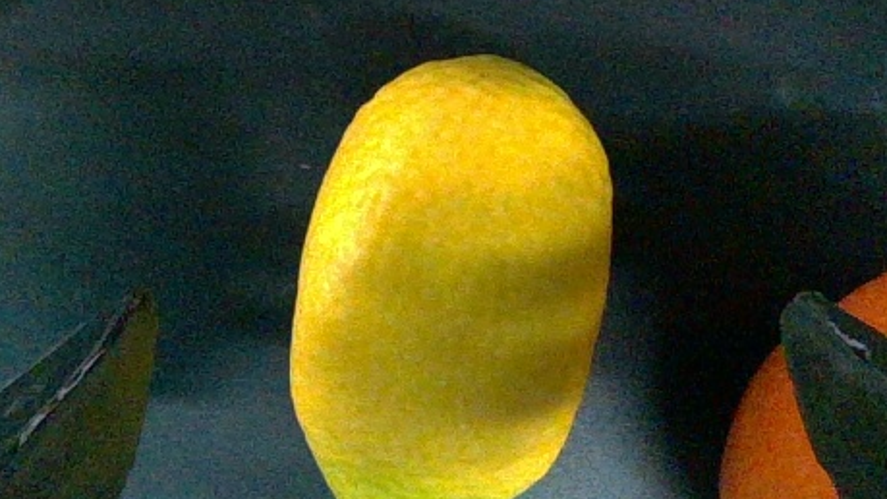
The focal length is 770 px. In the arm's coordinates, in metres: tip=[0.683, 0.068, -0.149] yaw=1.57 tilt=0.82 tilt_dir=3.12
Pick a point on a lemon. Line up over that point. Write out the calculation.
Lemon: at (449, 294)
Going straight down, the gripper lands at: (451, 326)
Error right in the picture ≈ 0.000 m
Error up in the picture ≈ 0.005 m
Picture right, in the arm's axes = (cos(yaw), sin(yaw)) = (cos(1.57), sin(1.57)) = (0.001, 1.000)
Picture up, in the arm's axes = (-sin(yaw), cos(yaw)) = (-1.000, 0.001)
Move = error right · picture right + error up · picture up = 0.000 · (0.001, 1.000) + 0.005 · (-1.000, 0.001) = (-0.005, 0.000) m
Goal = tip + move = (0.683, 0.068) + (-0.005, 0.000) = (0.678, 0.068) m
Length of the move = √((-0.005)² + 0.000²) = 0.005 m
Lined up to begin with (within 0.02 m)? 0.005 < 0.02, so yes
